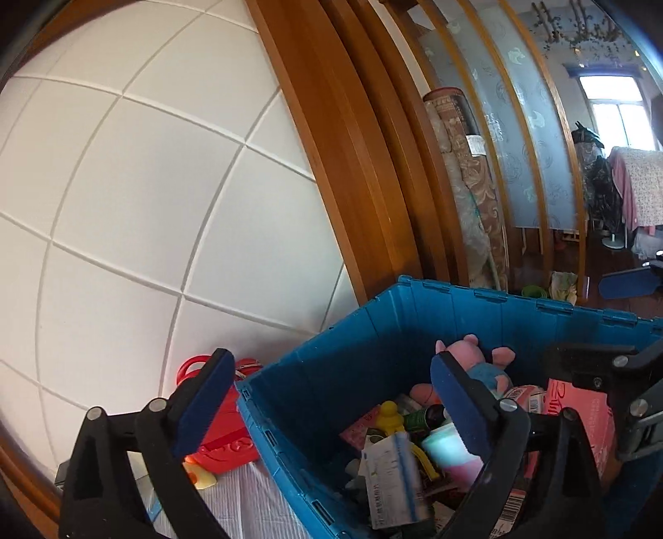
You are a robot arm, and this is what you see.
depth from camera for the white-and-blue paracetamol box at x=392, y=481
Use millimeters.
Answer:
It's 217 mm away.
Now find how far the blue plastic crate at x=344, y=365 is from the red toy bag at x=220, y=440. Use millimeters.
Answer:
Estimated: 345 mm.
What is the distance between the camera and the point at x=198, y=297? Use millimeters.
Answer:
570 mm.
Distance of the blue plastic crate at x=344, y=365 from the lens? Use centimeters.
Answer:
The blue plastic crate at x=344, y=365 sits about 47.6 cm away.
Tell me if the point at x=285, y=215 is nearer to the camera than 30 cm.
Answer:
no
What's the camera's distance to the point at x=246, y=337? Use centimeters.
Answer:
Around 64.6 cm.
